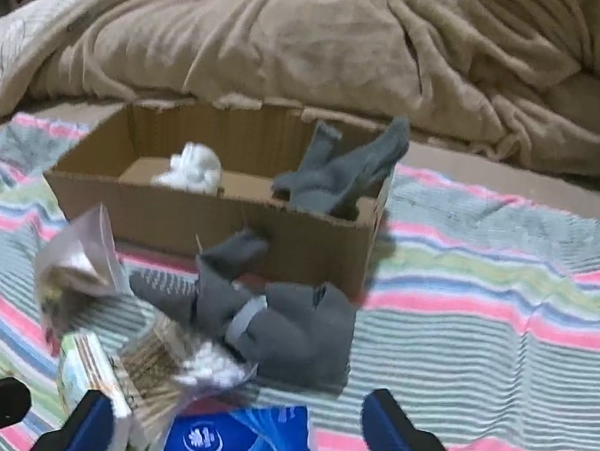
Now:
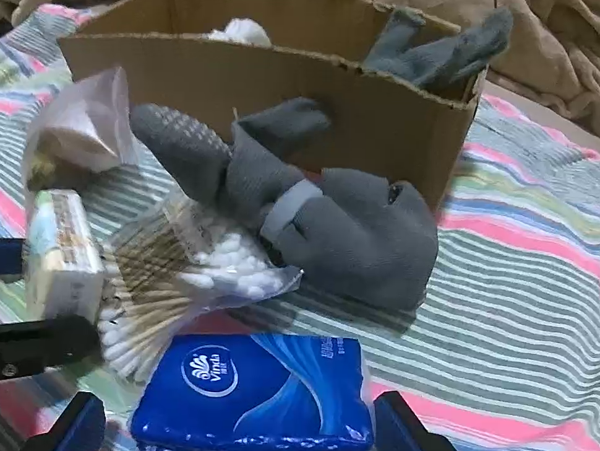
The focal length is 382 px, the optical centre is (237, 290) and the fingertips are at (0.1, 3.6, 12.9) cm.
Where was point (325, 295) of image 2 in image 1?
[276, 376]
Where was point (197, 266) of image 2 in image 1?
[184, 369]
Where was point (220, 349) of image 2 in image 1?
[208, 424]
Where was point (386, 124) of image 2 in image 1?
[310, 243]
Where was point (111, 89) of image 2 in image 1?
[98, 228]
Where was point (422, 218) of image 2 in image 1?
[343, 311]
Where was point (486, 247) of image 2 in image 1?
[402, 317]
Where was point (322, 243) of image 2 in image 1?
[268, 344]
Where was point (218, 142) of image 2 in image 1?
[188, 288]
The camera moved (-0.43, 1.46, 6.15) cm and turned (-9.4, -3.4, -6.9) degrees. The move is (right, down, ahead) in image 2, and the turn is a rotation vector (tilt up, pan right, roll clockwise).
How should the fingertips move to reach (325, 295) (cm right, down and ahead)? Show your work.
Same point in image 1: (276, 376)
Lens distortion: small
Corrected for the turn = (276, 376) rotated by (9.4, 3.4, 6.9) degrees = (291, 318)
Shift in x = 291 - 325 = -34 px
Pixels from centre = 291 - 237 = 54 px
Depth = (focal length * move right - pixels from centre * move ahead) / shift = (382 * (-0.43) - 54 * 6.15) / (-34) = (-164.26 - 332.1) / (-34) = -496.36 / (-34) = 14.6 cm
Right of the camera = (x - centre x) * depth / focal length = (325 - 237) * 14.6 / 382 = 3.4 cm
Down from the camera = (y - centre y) * depth / focal length = (295 - 290) * 14.6 / 382 = 0.2 cm
Offset = (right, down, depth) - fingertips = (3.4, 0.2, 14.6) - (0.1, 3.6, 12.9) = (3.3, -3.4, 1.7) cm
Between the fingers? no
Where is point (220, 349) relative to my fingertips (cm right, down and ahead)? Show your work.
Same point in image 1: (208, 424)
Lens distortion: small
Corrected for the turn = (208, 424) rotated by (9.4, 3.4, 6.9) degrees = (220, 354)
Shift in y = 354 - 349 = 5 px, too small to triangulate
Depth by eye ~ 13.6 cm
Right of the camera = (x - centre x) * depth / focal length = (220 - 237) * 13.6 / 382 = -0.6 cm
Down from the camera = (y - centre y) * depth / focal length = (349 - 290) * 13.6 / 382 = 2.1 cm
Offset = (right, down, depth) - fingertips = (-0.6, 2.1, 13.6) - (0.1, 3.6, 12.9) = (-0.7, -1.5, 0.7) cm
Between the fingers? maybe
